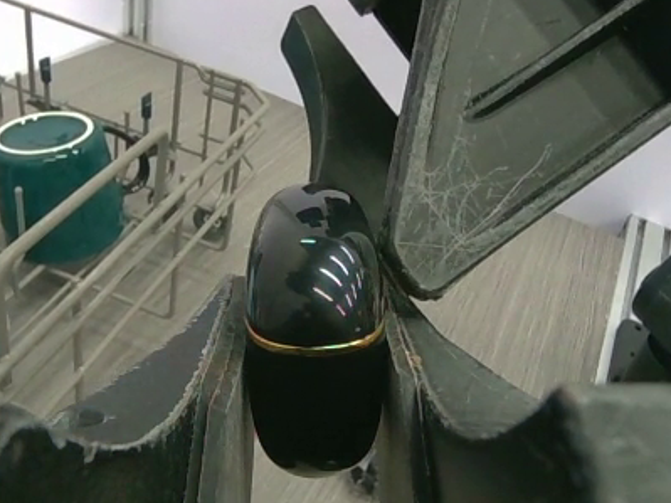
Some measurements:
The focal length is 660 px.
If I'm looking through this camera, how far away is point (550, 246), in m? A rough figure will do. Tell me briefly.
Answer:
The distance from the camera to point (550, 246) is 0.70 m.
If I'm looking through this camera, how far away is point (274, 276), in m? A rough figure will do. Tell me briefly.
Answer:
The distance from the camera to point (274, 276) is 0.11 m.
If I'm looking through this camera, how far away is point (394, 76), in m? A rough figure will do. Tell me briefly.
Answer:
The distance from the camera to point (394, 76) is 0.80 m.
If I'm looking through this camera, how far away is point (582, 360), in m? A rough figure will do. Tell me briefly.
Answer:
The distance from the camera to point (582, 360) is 0.57 m.
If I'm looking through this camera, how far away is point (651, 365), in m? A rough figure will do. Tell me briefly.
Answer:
The distance from the camera to point (651, 365) is 0.50 m.
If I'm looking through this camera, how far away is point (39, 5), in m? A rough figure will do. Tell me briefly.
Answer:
The distance from the camera to point (39, 5) is 0.79 m.
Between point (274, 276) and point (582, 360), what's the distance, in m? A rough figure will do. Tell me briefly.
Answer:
The segment joining point (274, 276) and point (582, 360) has a length of 0.52 m.
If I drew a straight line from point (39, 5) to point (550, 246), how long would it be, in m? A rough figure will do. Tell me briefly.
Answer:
Measured in 3D, the distance from point (39, 5) to point (550, 246) is 0.67 m.
